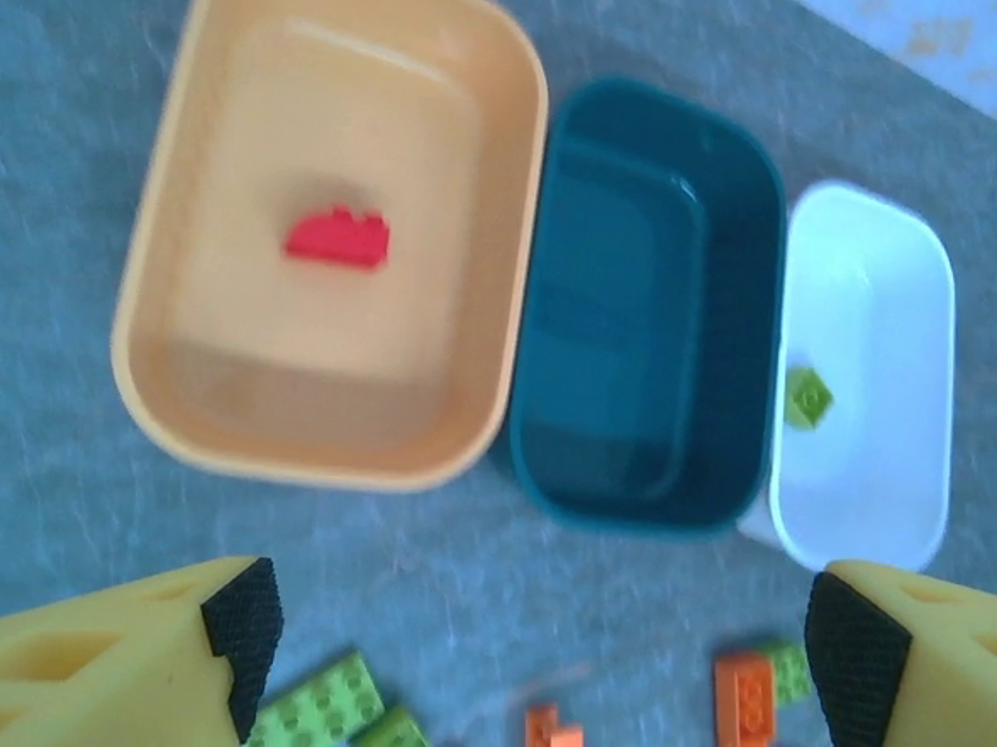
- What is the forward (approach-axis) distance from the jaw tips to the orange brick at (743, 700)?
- 20.9 centimetres
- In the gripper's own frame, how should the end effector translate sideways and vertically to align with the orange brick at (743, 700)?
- 12.7 centimetres right, then 31.2 centimetres down
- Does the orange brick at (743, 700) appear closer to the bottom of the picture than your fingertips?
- yes
